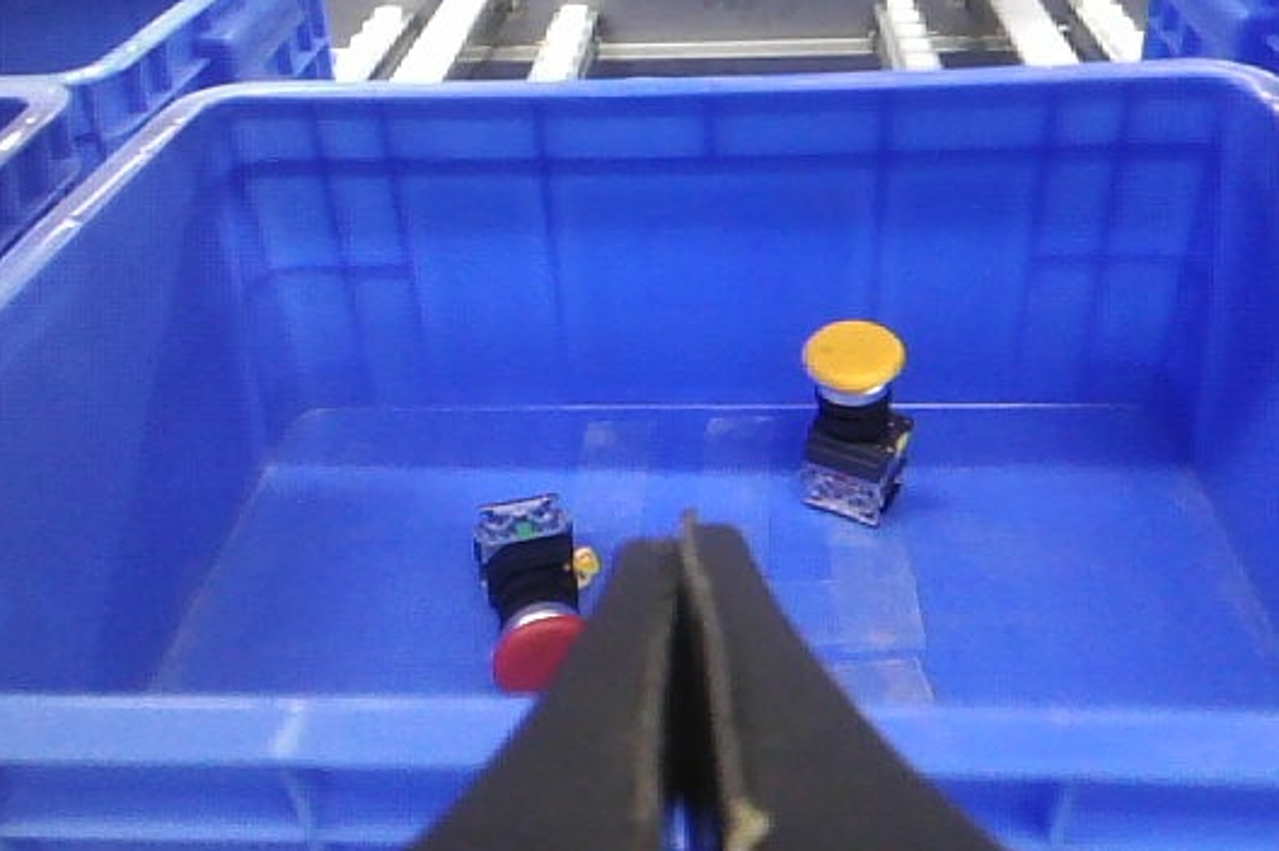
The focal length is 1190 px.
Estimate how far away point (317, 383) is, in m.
0.555
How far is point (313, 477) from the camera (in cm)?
52.3
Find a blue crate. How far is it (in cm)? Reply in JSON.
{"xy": [136, 3], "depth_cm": 80.7}
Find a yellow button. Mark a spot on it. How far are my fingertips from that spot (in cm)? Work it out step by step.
Where the fingertips would meet: at (688, 623), depth ~ 11.7 cm
Yellow button: at (854, 354), depth ~ 45.3 cm
Forward = object depth - fingertip depth = 45.3 - 11.7 = 33.6 cm
Right of the fingertips ~ 7.2 cm
Down from the fingertips ~ -1.0 cm
Straight-line distance = sqrt(forward**2 + right**2 + down**2) = sqrt(33.6**2 + 7.2**2 + (-1.0)**2) = 34.4 cm
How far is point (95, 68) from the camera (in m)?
0.515
